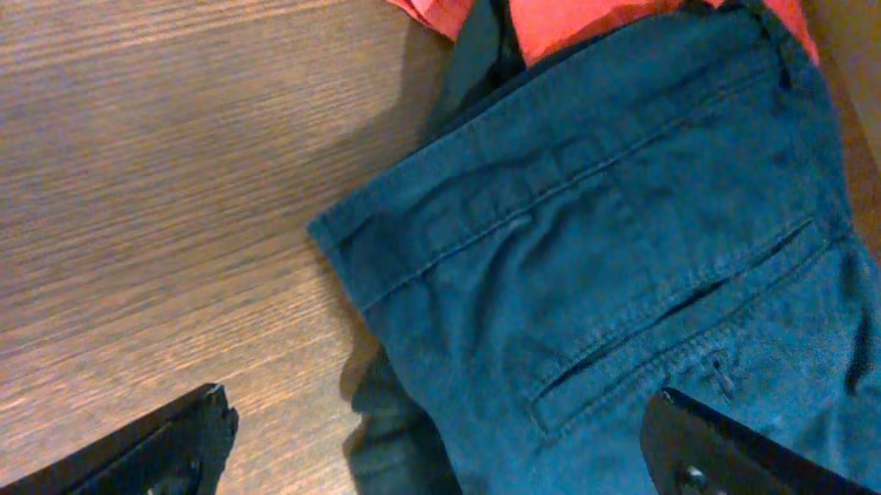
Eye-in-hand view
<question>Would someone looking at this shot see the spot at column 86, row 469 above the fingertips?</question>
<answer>no</answer>
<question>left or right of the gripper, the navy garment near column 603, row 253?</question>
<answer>right</answer>
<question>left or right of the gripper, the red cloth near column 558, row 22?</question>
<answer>right</answer>
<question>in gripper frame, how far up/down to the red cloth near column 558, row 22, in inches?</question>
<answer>3.1 inches up</answer>
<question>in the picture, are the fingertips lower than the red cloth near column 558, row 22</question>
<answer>yes</answer>
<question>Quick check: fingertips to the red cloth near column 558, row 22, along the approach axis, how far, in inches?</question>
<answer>4.7 inches</answer>
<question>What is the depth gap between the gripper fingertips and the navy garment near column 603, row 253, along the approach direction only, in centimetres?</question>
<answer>6.7 centimetres</answer>
